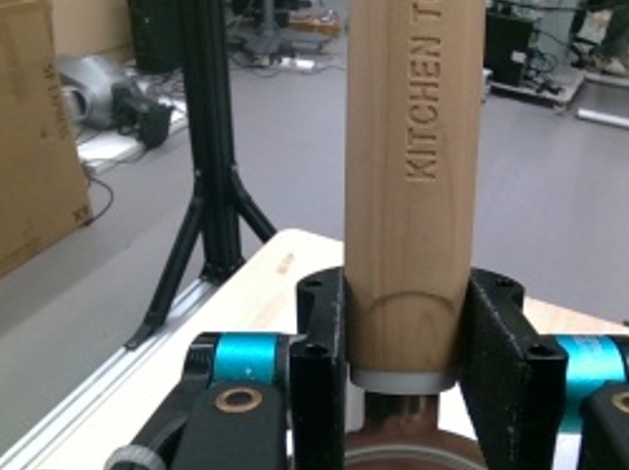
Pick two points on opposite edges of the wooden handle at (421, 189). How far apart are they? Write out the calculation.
Physical span ≈ 2.3 cm
Opposite edges: (349, 187), (475, 191)
Span in the image = √((475 - 349)² + (191 - 187)²) = 126 px
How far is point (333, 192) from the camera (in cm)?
193.6
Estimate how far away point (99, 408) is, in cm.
47.4
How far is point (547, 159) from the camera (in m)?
2.297
